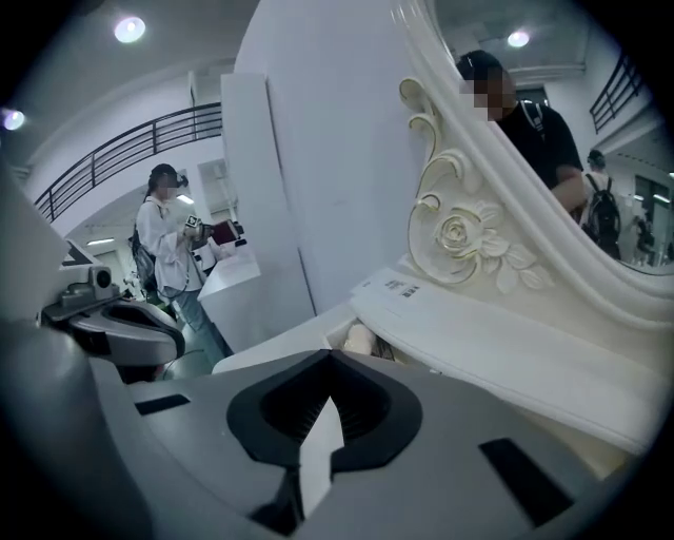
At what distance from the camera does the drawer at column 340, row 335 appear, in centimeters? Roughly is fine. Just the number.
23

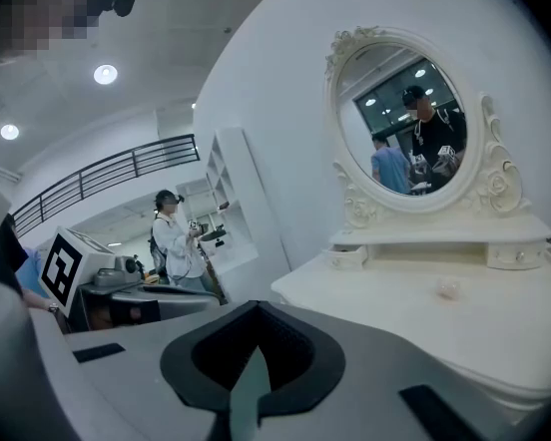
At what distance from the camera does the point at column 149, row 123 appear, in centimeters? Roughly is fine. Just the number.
291

